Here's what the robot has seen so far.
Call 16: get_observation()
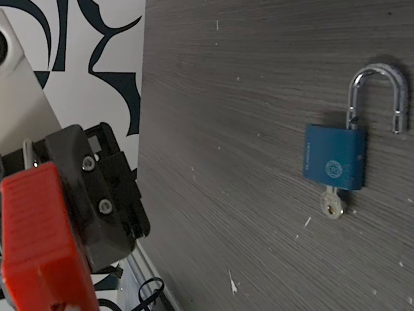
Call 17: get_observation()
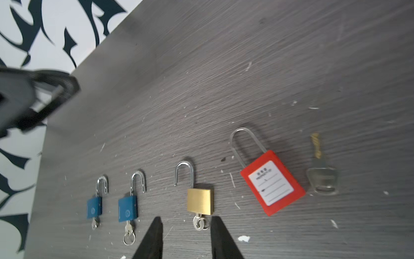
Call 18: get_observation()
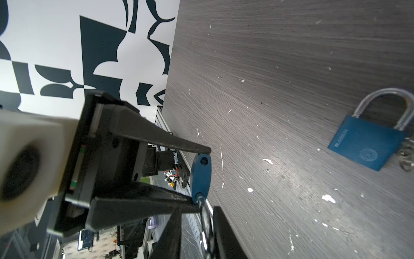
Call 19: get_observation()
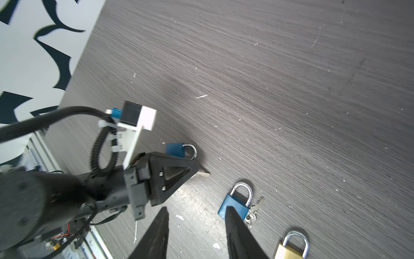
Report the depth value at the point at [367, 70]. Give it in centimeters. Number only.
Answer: 19.2
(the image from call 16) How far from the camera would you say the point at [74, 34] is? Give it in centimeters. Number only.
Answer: 66.6
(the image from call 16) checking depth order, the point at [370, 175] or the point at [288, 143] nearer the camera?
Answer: point at [370, 175]
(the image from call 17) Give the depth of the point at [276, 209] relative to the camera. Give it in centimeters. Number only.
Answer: 16.0
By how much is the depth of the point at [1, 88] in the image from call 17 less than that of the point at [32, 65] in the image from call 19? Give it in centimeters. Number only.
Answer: 34.9
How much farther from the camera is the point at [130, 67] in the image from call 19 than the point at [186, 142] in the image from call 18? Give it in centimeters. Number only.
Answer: 24.3
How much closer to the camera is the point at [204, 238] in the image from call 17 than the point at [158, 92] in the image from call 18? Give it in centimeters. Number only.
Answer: 48.8
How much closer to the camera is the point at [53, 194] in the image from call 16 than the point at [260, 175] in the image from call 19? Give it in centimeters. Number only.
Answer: 11.6
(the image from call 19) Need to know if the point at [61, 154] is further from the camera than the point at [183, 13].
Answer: yes
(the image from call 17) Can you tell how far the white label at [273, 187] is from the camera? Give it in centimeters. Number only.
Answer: 16.5
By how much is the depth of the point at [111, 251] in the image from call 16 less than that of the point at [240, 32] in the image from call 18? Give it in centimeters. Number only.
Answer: 9.3
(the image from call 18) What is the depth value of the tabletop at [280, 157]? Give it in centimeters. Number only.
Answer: 20.3
